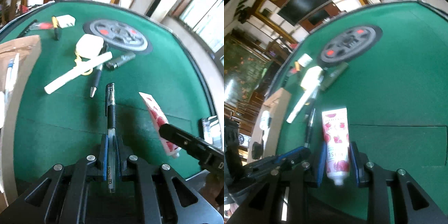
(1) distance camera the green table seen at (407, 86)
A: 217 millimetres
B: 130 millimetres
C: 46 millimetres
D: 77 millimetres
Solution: B
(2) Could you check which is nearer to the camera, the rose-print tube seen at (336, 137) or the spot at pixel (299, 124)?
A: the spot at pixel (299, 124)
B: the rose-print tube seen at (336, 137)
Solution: B
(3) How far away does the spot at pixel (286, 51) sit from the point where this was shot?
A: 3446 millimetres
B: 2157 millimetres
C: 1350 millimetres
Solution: C
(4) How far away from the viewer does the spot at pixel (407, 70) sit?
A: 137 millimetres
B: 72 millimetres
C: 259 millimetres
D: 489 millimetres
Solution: A
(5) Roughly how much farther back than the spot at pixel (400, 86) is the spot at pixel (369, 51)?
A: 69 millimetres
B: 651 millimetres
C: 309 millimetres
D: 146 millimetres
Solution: A
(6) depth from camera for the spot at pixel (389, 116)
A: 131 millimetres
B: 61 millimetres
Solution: A
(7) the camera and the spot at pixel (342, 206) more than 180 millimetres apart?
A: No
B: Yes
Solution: A
